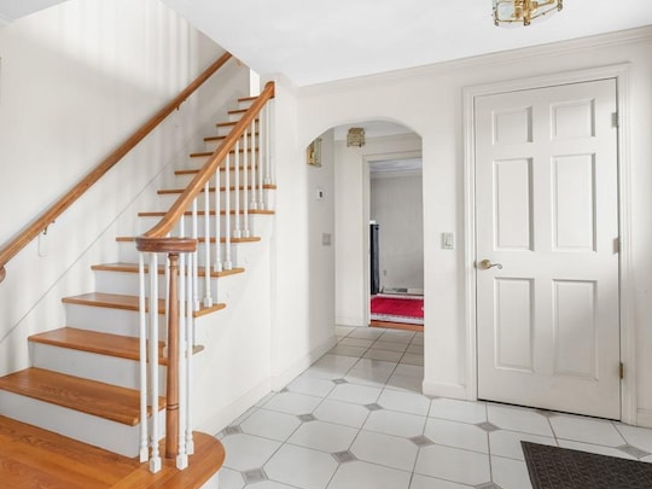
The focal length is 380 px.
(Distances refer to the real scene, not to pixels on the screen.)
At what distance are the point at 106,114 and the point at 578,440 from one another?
387 cm

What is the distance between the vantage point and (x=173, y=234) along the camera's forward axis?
8.07 feet

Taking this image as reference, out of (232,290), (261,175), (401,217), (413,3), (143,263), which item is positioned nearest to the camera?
(143,263)

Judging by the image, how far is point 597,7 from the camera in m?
2.13

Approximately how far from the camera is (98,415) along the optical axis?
69.6 inches

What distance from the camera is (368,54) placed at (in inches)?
106

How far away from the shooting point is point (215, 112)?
13.6ft

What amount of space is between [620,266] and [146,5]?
4.12m

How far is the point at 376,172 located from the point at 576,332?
5.99m

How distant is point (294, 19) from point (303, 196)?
149 cm

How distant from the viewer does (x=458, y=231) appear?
281cm

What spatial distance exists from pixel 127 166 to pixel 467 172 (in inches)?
103

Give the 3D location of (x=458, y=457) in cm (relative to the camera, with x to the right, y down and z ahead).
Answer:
(73, 117, 206)

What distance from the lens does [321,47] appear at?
2591 mm

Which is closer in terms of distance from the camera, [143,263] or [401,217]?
[143,263]

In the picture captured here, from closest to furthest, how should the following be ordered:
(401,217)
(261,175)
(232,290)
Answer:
(232,290)
(261,175)
(401,217)

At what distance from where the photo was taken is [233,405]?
251 cm

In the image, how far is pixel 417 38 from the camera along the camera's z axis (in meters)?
2.46

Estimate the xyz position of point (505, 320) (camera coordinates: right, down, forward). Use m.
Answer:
(1.27, 0.54, 2.68)

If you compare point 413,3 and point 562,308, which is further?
point 562,308

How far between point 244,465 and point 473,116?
2674mm

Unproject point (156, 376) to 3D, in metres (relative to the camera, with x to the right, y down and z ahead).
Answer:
(-0.73, 0.57, 1.64)

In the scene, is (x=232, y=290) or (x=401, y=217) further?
(x=401, y=217)
